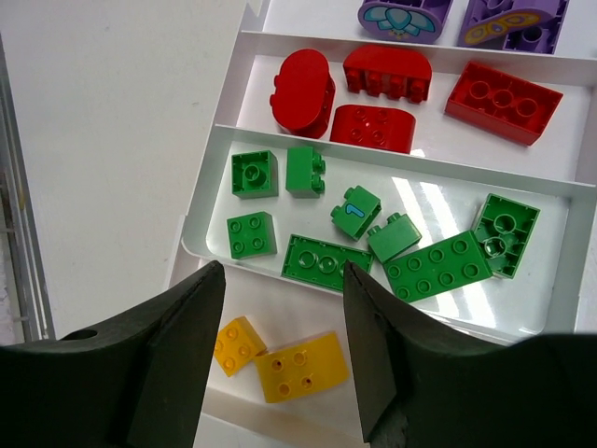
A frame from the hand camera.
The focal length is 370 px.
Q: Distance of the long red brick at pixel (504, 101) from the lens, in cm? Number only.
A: 25.0
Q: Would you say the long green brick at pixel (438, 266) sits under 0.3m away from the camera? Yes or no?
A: yes
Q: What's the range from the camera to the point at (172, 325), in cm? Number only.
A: 8.8
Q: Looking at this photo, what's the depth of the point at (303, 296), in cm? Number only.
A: 28.6
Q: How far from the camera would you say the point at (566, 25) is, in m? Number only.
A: 0.260
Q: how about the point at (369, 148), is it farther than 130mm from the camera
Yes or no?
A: yes
